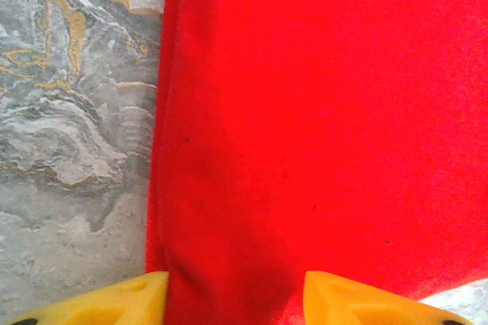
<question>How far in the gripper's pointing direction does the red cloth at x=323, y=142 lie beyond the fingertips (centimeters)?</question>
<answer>About 4.4 cm</answer>
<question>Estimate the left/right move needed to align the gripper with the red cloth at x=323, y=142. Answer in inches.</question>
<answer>Right by 1.2 in</answer>
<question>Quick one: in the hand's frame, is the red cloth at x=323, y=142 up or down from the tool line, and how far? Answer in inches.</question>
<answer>Up by 1.1 in</answer>
